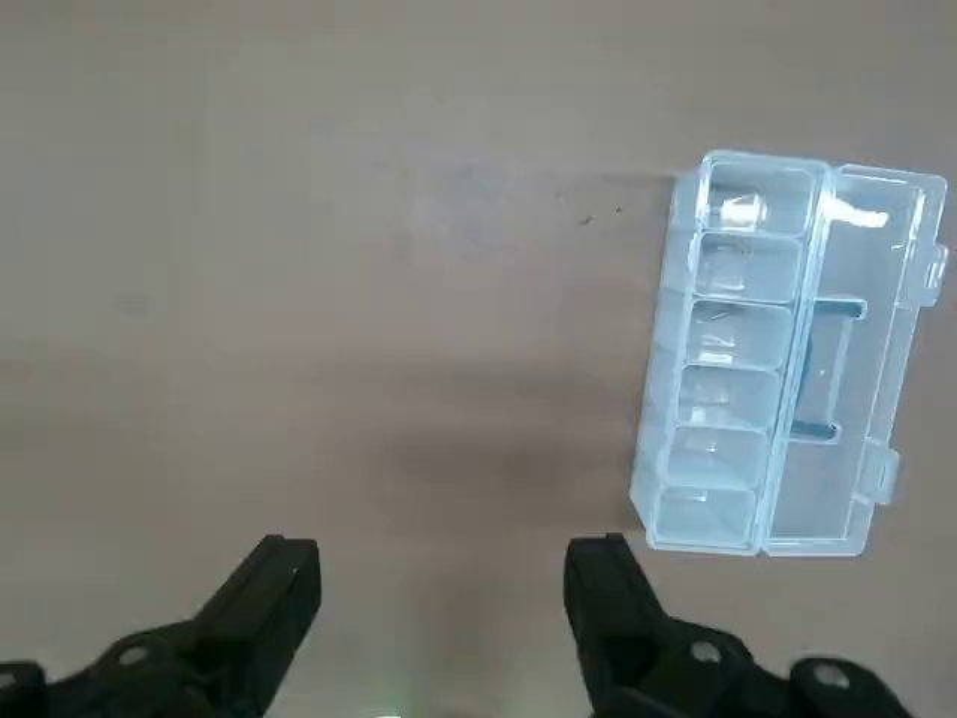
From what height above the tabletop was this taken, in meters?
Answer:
0.593
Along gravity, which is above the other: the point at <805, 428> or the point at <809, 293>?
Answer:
point at <809, 293>
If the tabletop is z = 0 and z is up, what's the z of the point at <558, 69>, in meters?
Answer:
0.000
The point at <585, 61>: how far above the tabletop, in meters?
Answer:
0.000
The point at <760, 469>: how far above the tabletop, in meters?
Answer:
0.078
